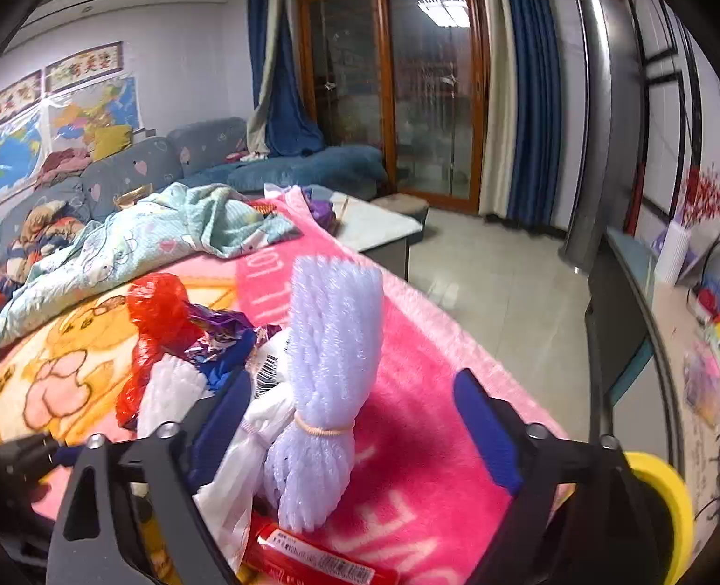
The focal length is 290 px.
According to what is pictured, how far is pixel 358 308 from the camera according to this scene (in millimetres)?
111

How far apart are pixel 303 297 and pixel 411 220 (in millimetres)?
799

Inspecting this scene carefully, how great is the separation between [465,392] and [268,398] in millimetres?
109

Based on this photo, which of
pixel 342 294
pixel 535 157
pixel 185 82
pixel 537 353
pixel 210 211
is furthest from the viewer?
pixel 185 82

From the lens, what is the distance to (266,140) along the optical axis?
2106 mm

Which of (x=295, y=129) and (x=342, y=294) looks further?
(x=295, y=129)

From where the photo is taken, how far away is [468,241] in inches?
66.99

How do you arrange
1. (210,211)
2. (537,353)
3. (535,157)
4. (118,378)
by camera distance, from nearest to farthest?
1. (118,378)
2. (210,211)
3. (537,353)
4. (535,157)

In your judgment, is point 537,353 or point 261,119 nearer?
point 537,353

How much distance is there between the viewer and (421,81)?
6.012ft

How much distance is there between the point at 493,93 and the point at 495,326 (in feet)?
4.722

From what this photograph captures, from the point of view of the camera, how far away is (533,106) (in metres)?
1.232

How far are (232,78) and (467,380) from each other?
3.655 m

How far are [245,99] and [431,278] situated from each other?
9.220ft

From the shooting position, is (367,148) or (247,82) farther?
(247,82)

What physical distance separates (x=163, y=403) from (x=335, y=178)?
1.784 metres

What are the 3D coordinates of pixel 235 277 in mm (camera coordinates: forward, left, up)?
(369, 171, 21)

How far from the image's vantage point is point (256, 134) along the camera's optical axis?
211.0cm

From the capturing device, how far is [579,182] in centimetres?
120.7

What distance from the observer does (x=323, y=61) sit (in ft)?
6.658

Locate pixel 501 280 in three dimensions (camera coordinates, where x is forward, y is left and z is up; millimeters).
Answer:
(1339, -724, 64)

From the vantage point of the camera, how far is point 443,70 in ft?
5.548

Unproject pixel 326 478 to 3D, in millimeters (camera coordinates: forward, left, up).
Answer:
(118, 16, -91)
